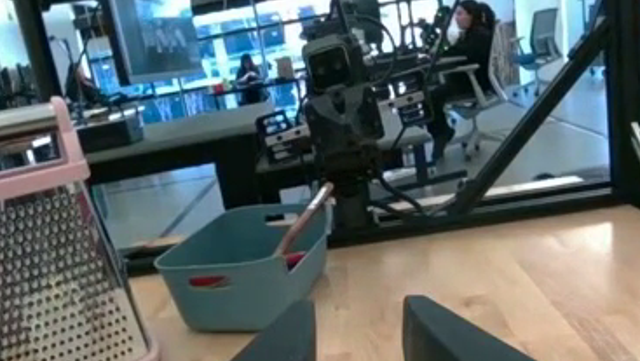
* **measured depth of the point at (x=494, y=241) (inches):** 27
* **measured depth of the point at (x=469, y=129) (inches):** 187
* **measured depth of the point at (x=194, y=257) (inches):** 26
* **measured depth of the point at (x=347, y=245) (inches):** 30
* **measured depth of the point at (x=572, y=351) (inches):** 17
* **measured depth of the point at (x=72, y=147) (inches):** 18
